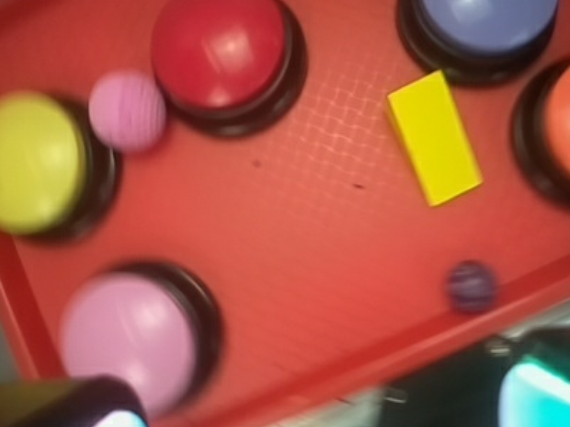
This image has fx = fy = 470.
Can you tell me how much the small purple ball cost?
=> No, I can't tell its price.
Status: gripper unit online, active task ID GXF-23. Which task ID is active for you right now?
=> GXF-23
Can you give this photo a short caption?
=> Colourful domed buttons and a few small objects sit in a red tray.
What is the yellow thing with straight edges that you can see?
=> It is a plain rectangular block.
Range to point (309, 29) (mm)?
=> 277 millimetres
